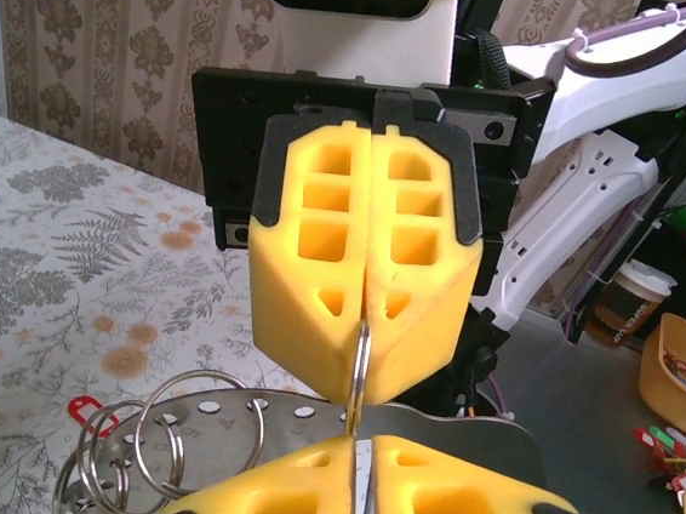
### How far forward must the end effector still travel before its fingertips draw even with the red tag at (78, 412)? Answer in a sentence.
Depth-wise, along the approach, the red tag at (78, 412) lies in front of the fingers by 23.5 cm.

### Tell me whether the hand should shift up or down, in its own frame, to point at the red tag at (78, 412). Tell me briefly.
Move down.

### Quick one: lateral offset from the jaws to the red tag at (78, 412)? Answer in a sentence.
The arm's lateral step to align the jaws with the red tag at (78, 412) is 23.5 cm to the left.

